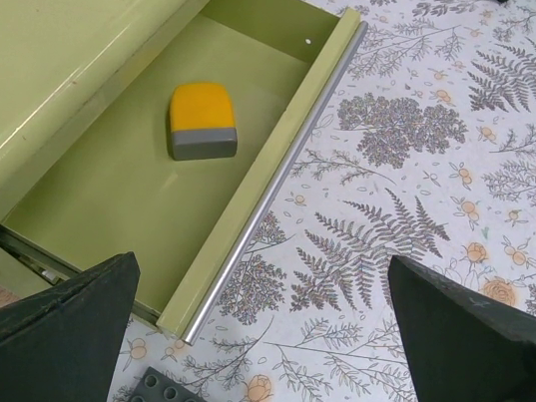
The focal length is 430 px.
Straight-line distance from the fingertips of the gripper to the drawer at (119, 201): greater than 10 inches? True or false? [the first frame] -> False.
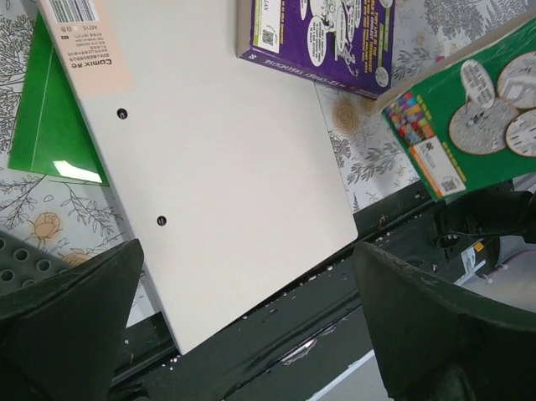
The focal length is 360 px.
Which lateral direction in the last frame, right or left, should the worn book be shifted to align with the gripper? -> Left.
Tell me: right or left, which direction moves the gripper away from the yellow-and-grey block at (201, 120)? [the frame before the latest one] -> Right.
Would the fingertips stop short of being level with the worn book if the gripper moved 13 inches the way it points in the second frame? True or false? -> False.
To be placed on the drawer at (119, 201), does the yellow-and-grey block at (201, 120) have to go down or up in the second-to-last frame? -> Down.
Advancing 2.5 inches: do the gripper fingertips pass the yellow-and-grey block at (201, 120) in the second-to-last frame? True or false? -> False.
